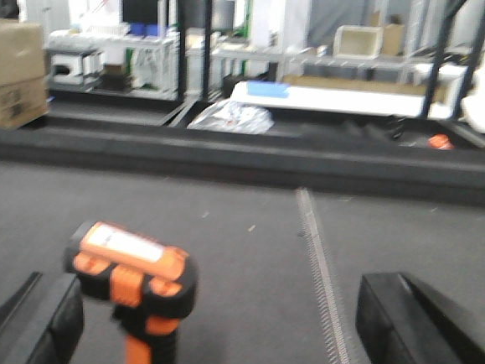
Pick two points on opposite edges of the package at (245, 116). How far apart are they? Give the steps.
Actual size ≈ 29.9 cm
Edge pixels: (200, 113), (271, 119)
Size in pixels = √((271 − 200)² + (119 − 113)²) = 71 px
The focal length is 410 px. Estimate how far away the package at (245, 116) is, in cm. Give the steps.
Depth = focal length × actual size ÷ size in pixels = 410 × 29.9 ÷ 71 = 172.7 cm
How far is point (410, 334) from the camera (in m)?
0.093
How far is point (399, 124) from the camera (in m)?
1.798
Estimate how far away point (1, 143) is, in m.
0.996
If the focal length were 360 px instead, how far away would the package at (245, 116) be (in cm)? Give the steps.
Depth = focal length × actual size ÷ size in pixels = 360 × 29.9 ÷ 71 = 151.6 cm
